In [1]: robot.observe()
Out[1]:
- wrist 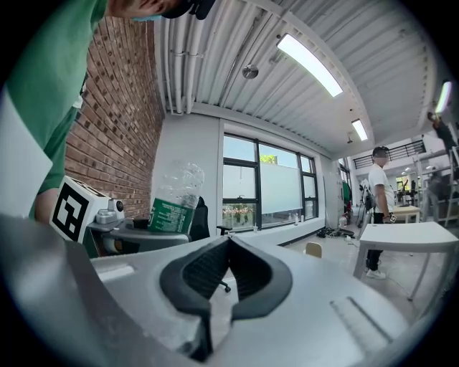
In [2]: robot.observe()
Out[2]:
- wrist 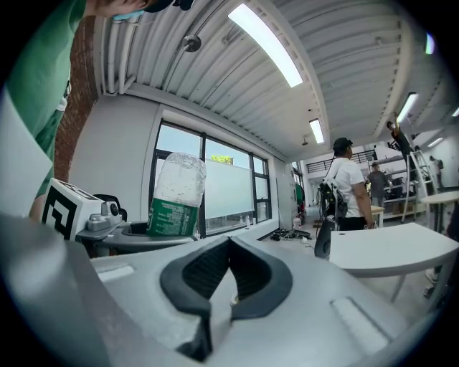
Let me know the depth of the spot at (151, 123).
The camera sees the spot at (151, 123) at a depth of 1.30 metres.
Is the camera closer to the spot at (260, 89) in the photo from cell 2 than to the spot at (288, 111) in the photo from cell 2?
Yes.
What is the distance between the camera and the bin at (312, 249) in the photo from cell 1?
The distance from the camera to the bin at (312, 249) in the photo from cell 1 is 0.85 metres.
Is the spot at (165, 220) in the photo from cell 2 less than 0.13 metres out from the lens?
Yes.
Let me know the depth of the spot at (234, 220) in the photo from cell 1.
The distance between the lens and the spot at (234, 220) in the photo from cell 1 is 2.17 metres.
